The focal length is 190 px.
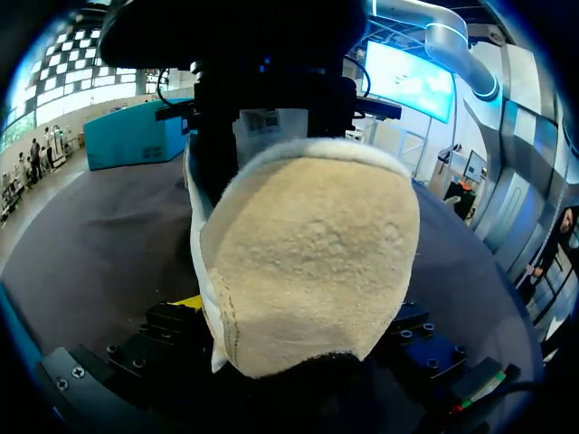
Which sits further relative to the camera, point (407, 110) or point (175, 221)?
point (407, 110)

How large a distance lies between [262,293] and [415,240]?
5.0 cm

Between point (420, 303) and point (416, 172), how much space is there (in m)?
3.523

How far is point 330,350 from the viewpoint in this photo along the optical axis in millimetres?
49

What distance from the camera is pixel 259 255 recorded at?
5.0cm

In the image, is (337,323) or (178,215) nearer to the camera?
(337,323)

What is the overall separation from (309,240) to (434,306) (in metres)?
0.174

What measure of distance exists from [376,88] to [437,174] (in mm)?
1750

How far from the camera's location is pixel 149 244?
152mm

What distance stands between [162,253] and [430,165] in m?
3.688

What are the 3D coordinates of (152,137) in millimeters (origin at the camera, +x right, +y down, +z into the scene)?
(-285, -176, 300)

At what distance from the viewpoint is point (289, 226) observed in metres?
0.048

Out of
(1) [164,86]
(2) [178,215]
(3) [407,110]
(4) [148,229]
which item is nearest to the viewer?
(4) [148,229]

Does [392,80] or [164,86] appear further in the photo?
[164,86]

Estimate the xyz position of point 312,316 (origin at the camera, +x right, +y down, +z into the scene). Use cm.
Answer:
(0.7, 2.7, 4.9)

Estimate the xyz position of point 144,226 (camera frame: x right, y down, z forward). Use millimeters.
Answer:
(-162, 6, 171)

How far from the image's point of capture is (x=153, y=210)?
19.7 cm

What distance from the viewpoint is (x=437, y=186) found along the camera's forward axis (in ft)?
7.321

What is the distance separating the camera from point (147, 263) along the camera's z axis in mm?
134

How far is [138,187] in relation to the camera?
9.49 inches

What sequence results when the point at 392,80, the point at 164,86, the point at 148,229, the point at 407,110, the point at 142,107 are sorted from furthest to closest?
the point at 164,86
the point at 407,110
the point at 392,80
the point at 142,107
the point at 148,229

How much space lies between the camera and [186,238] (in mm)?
170

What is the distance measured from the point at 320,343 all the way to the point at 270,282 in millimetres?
25
